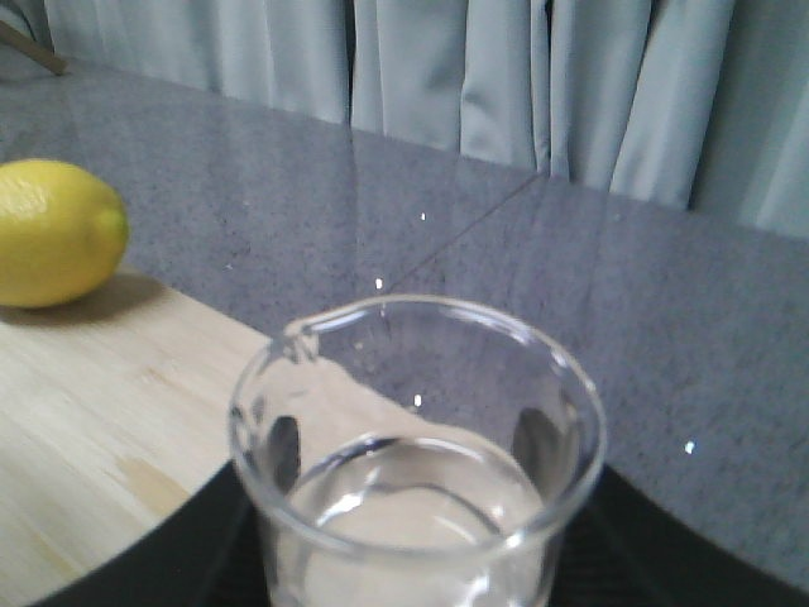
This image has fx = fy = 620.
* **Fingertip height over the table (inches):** 4.0
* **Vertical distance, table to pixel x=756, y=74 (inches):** 4.1
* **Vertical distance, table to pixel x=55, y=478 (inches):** 0.8
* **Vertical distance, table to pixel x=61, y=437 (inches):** 0.8
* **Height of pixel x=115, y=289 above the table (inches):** 0.9
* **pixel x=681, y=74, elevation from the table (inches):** 3.9
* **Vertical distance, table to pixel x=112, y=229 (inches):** 2.4
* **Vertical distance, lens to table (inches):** 7.5
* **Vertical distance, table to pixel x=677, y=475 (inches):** 0.0
